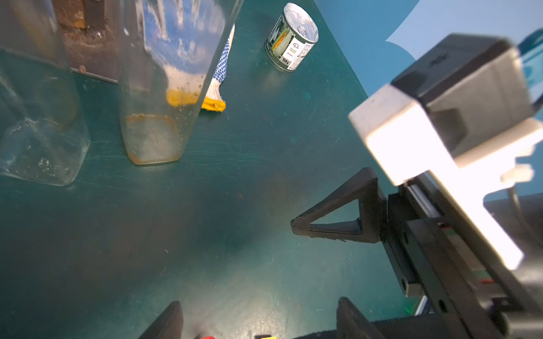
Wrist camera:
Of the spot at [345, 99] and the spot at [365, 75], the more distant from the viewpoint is the spot at [365, 75].
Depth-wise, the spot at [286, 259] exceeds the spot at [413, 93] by 18.1 centimeters.
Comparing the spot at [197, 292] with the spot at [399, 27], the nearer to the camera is the spot at [197, 292].
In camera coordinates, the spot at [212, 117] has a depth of 27.3 centimeters.
